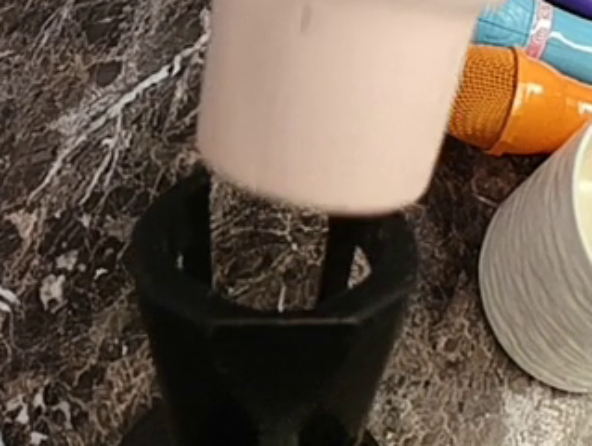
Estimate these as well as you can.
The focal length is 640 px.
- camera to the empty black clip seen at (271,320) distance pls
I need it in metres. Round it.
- Around 0.08 metres.
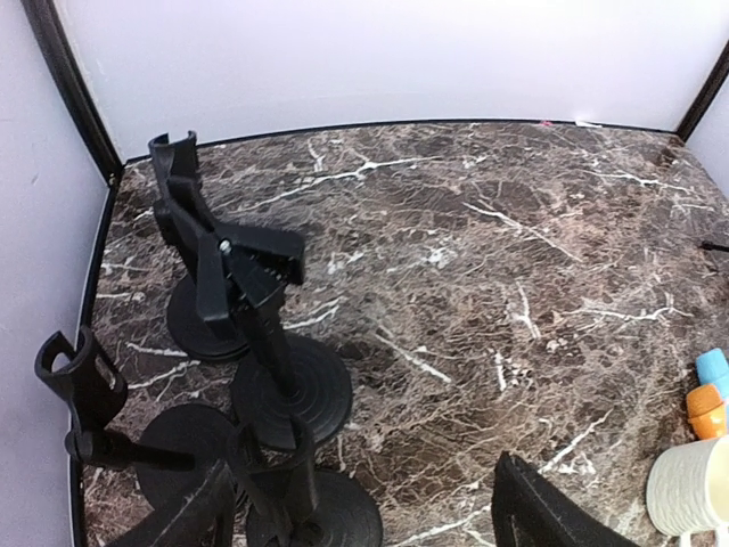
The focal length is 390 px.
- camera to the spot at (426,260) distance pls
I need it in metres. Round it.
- Around 0.42 metres.
